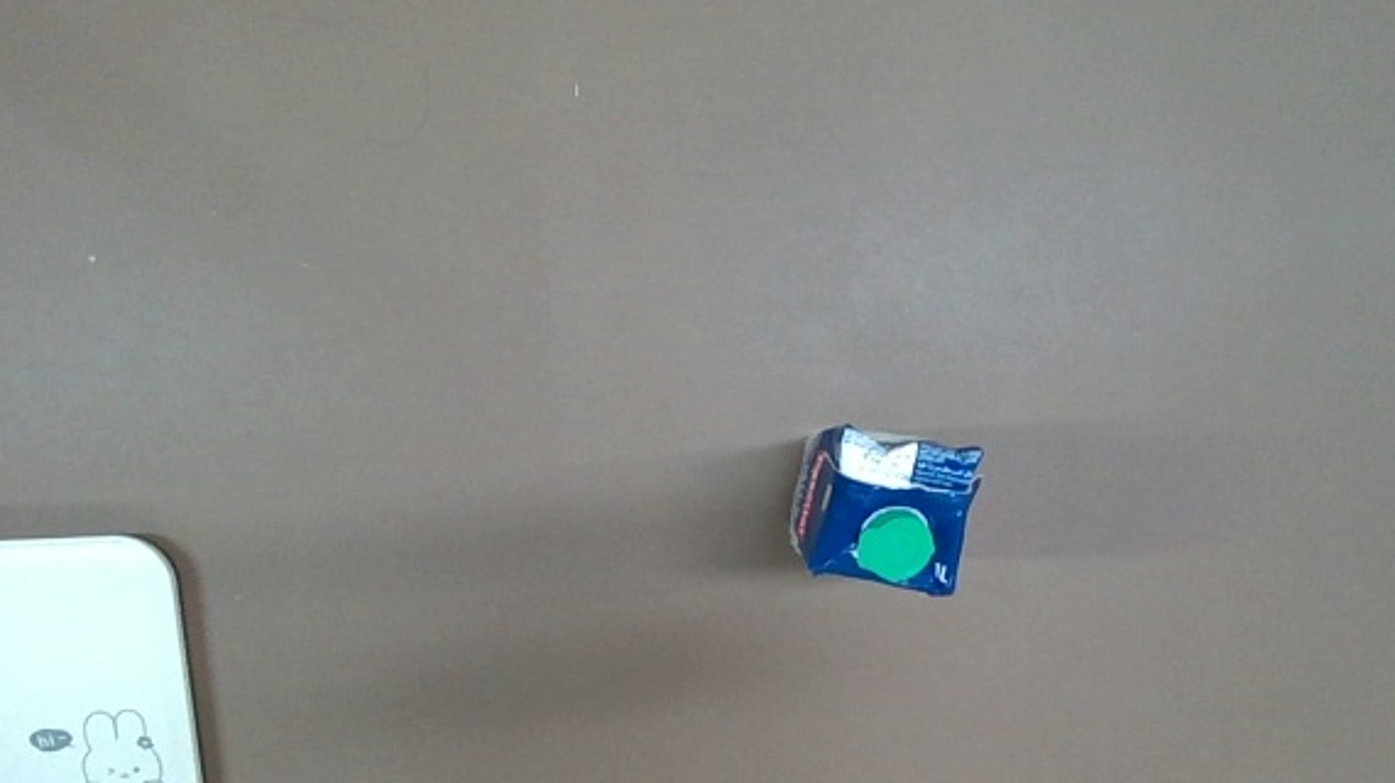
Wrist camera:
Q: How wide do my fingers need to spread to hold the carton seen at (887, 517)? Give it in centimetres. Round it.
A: About 6 centimeters.
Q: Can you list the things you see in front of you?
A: I see a small blue carton with a green cap and part of a white, round-cornered item with a bunny drawing, both on a grey-brown surface.
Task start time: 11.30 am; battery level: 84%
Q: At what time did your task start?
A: 11.30 am
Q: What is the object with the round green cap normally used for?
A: Holding and pouring a drink
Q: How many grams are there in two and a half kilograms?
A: 2,500 grams
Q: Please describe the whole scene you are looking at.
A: I'm looking at a plain grey-brown surface that is mostly empty. A small blue carton with a green cap stands to the right of the middle, casting soft shadows. In the lower left corner is part of a white, round-cornered item with a bunny drawing and the word 'hi' in a bubble.
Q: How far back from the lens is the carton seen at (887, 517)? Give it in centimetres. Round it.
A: About 42 centimeters.
